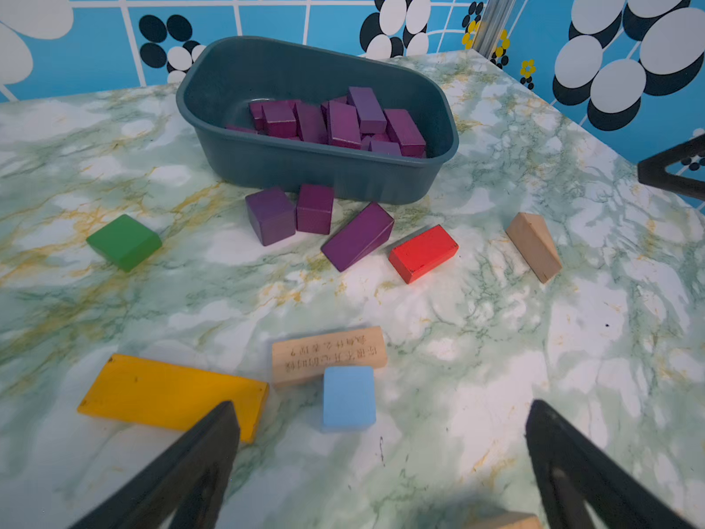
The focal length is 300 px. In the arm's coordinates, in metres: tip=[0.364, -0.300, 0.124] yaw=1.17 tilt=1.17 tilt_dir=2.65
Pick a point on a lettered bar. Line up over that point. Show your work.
Lettered bar: pixel (328, 354)
Where the gripper would land: (339, 459)
Gap right in the picture: about -0.013 m
Gap up in the picture: about 0.054 m
Picture right, in the arm's axes = (cos(yaw), sin(yaw)) = (cos(1.17), sin(1.17)) = (0.390, 0.921)
Picture up, in the arm's axes = (-sin(yaw), cos(yaw)) = (-0.921, 0.390)
Move = gap right * picture right + gap up * picture up = -0.013 * (0.390, 0.921) + 0.054 * (-0.921, 0.390) = (-0.055, 0.009) m
Goal = tip + move = (0.364, -0.300) + (-0.055, 0.009) = (0.309, -0.291) m
Length of the move = sqrt((-0.055)^2 + 0.009^2) = 0.056 m
Already lined up (within 0.02 m)? 0.056 >= 0.02, so no
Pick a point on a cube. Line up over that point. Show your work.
Cube: pixel (349, 402)
Where the gripper would land: (339, 459)
Gap right in the picture: about 0.001 m
Gap up in the picture: about 0.023 m
Picture right, in the arm's axes = (cos(yaw), sin(yaw)) = (cos(1.17), sin(1.17)) = (0.390, 0.921)
Picture up, in the arm's axes = (-sin(yaw), cos(yaw)) = (-0.921, 0.390)
Move = gap right * picture right + gap up * picture up = 0.001 * (0.390, 0.921) + 0.023 * (-0.921, 0.390) = (-0.021, 0.010) m
Goal = tip + move = (0.364, -0.300) + (-0.021, 0.010) = (0.343, -0.290) m
Length of the move = sqrt((-0.021)^2 + 0.010^2) = 0.023 m
Already lined up (within 0.02 m)? 0.023 >= 0.02, so no
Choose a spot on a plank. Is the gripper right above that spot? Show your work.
Plank: pixel (159, 393)
Where the gripper would land: (339, 459)
Gap right in the picture: about -0.105 m
Gap up in the picture: about 0.026 m
Picture right, in the arm's axes = (cos(yaw), sin(yaw)) = (cos(1.17), sin(1.17)) = (0.390, 0.921)
Picture up, in the arm's axes = (-sin(yaw), cos(yaw)) = (-0.921, 0.390)
Move = gap right * picture right + gap up * picture up = -0.105 * (0.390, 0.921) + 0.026 * (-0.921, 0.390) = (-0.065, -0.087) m
Goal = tip + move = (0.364, -0.300) + (-0.065, -0.087) = (0.299, -0.387) m
Length of the move = sqrt((-0.065)^2 + (-0.087)^2) = 0.109 m
Lined up (within 0.02 m)? 0.109 >= 0.02, so no
